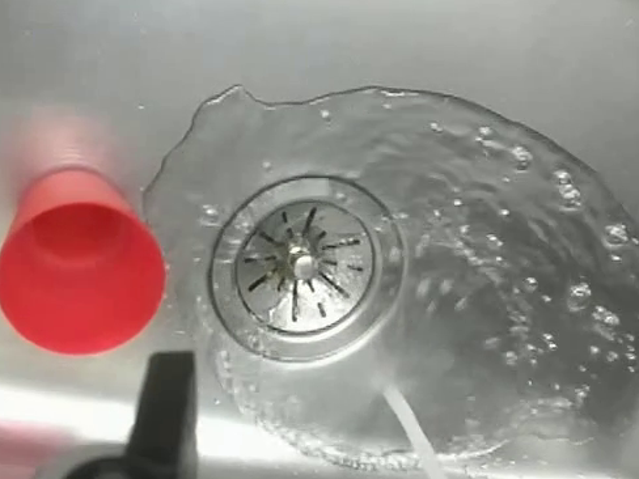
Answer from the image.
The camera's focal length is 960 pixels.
Of the two upright gridlines in a rule-of-thirds overlay, which one, right or left, is closer to the red cup? -> left
If a wiper moved leftward across the whole photo, which would it pass later, the drain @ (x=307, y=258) or the red cup? -> the red cup
